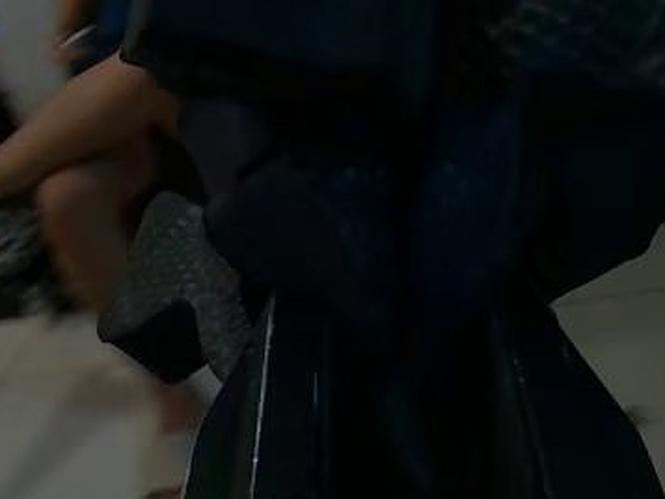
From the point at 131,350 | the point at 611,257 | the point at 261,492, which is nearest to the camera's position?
the point at 261,492

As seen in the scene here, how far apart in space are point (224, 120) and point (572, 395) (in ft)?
0.157

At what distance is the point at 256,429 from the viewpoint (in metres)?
0.071

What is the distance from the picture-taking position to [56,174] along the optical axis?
0.897m

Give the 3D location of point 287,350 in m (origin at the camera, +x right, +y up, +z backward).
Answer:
(-0.004, -0.010, -0.076)

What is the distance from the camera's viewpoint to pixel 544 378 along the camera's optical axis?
0.074 metres

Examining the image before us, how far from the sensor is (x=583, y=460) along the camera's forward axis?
69 mm

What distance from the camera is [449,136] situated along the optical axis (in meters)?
0.083

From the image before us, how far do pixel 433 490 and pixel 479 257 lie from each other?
25mm

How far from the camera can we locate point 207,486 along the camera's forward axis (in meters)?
0.073

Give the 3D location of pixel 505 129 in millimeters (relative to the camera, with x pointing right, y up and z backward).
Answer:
(19, 13, -80)

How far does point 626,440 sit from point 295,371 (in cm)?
3.2

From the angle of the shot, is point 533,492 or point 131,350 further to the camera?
point 131,350

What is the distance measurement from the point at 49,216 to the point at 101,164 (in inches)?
3.48

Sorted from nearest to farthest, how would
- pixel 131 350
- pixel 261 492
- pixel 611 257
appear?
1. pixel 261 492
2. pixel 611 257
3. pixel 131 350

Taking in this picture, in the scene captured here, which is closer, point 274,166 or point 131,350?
point 274,166

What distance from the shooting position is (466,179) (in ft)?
0.265

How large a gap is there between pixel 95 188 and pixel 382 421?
2.880ft

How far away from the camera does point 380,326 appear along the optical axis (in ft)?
0.262

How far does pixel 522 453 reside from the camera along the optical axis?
7.1 centimetres

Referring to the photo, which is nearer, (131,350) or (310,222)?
(310,222)

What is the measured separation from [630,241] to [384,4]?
4.3 cm

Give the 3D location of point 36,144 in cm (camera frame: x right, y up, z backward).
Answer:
(-34.8, 12.5, -87.8)
